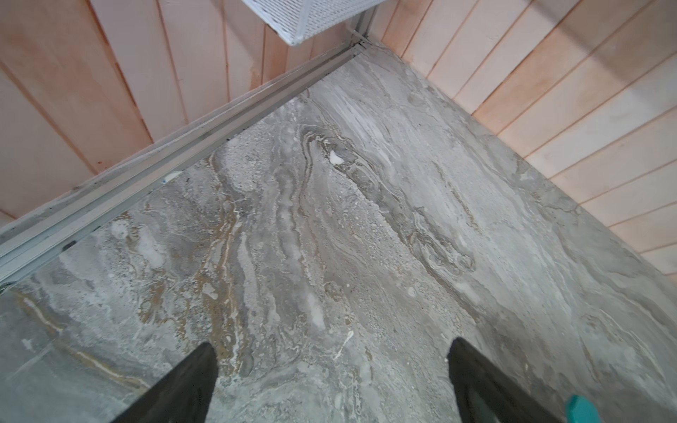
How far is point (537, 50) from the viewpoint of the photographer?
396 mm

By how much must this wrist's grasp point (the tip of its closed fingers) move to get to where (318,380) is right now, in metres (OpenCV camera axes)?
(-0.011, 0.083, 0.115)

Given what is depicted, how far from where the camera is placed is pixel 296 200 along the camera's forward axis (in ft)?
0.900

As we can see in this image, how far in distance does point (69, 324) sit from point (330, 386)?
208 mm

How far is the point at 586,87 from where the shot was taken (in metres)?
0.390

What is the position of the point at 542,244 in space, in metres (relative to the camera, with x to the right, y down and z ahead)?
(0.333, 0.039, 0.375)

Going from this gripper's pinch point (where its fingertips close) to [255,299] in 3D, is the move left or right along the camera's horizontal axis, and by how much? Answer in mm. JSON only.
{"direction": "left", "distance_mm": 70}

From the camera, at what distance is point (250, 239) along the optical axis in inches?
9.49

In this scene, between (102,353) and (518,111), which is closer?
(102,353)

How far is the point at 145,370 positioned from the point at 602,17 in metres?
0.673

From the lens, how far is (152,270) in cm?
20.5

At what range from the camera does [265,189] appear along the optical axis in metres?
0.269

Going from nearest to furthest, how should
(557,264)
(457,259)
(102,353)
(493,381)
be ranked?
(493,381) < (102,353) < (457,259) < (557,264)

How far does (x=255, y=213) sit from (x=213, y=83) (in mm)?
189

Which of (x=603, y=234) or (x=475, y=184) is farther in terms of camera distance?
(x=603, y=234)

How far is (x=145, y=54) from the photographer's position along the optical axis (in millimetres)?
230

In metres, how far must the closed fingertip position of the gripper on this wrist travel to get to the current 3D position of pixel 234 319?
0.146

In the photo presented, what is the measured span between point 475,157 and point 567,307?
9.73 inches

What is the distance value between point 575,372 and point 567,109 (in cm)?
39.4

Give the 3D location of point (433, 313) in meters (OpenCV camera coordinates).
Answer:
(0.115, 0.102, 0.269)

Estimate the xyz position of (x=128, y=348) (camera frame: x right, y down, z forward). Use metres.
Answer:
(-0.155, 0.093, 0.180)

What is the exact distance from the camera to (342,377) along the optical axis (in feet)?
0.706

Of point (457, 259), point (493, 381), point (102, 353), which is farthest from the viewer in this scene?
point (457, 259)

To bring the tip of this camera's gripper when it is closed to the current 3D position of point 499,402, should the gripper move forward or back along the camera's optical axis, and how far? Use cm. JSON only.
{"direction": "back", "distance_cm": 2.9}

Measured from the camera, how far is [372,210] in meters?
0.301

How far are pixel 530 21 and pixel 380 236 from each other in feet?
1.382
